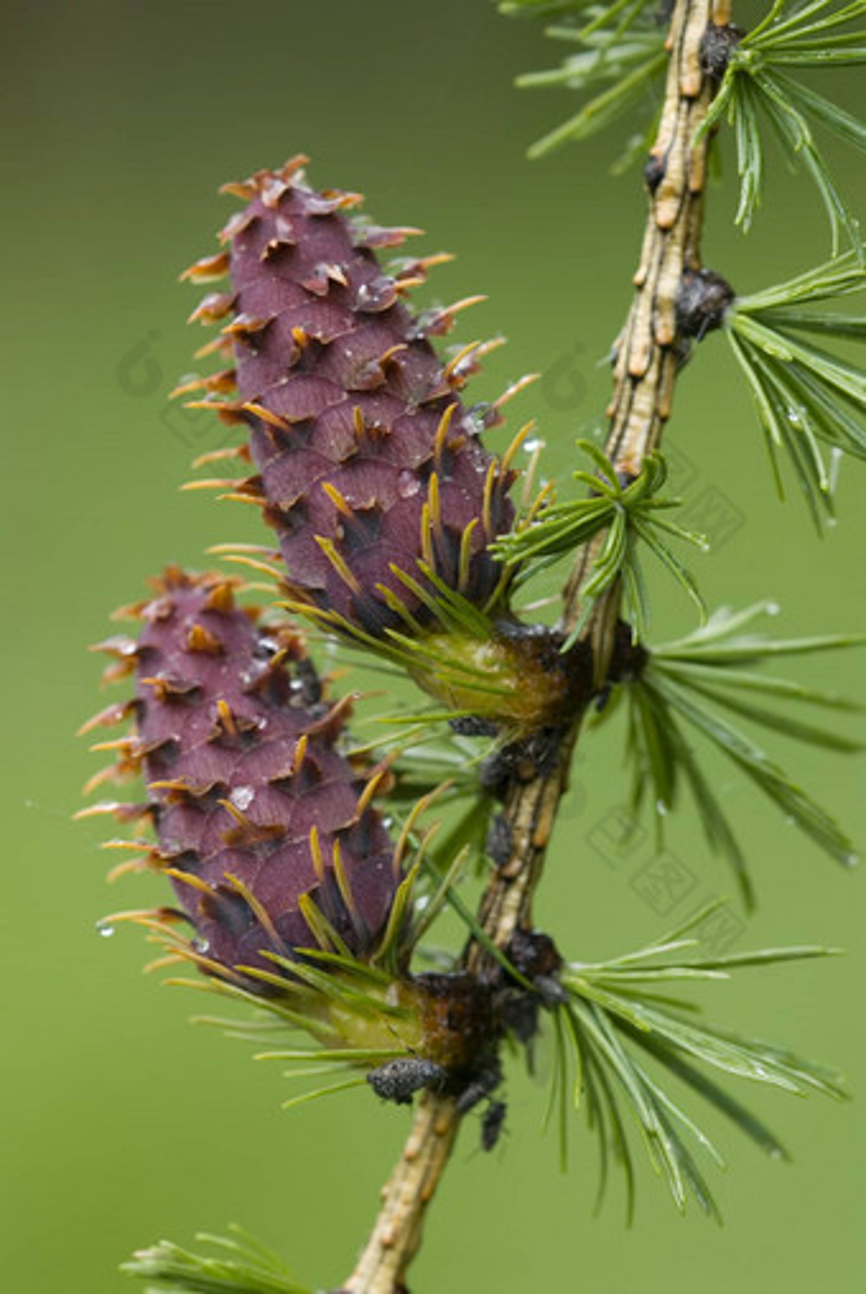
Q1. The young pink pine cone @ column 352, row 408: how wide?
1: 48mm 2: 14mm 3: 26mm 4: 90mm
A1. 2

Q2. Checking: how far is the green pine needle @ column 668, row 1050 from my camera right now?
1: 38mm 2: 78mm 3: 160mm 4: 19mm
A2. 3

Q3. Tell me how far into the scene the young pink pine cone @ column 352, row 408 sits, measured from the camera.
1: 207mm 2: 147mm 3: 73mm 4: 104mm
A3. 2

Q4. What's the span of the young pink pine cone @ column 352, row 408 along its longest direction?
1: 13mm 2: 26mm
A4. 2

